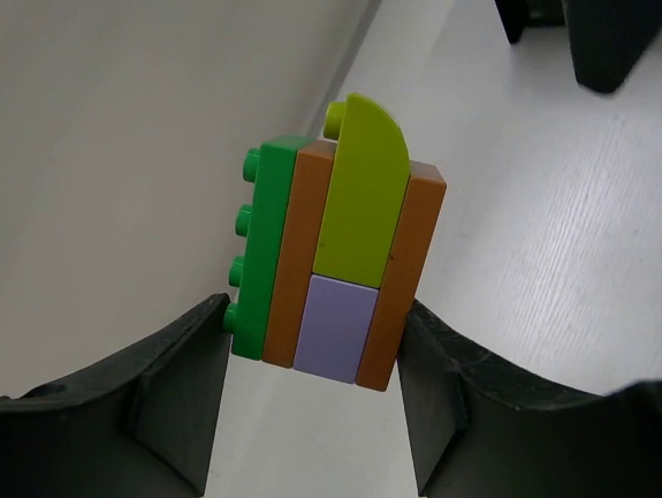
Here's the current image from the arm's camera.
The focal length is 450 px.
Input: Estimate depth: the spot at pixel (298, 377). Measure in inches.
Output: 16.8in
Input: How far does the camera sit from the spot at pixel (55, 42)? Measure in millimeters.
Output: 341mm
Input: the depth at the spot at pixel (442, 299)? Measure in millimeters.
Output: 374mm
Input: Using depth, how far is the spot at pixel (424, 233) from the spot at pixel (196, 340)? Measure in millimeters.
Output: 63mm
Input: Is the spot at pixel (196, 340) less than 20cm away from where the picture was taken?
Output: Yes
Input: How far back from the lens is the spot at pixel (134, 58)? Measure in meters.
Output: 0.386m
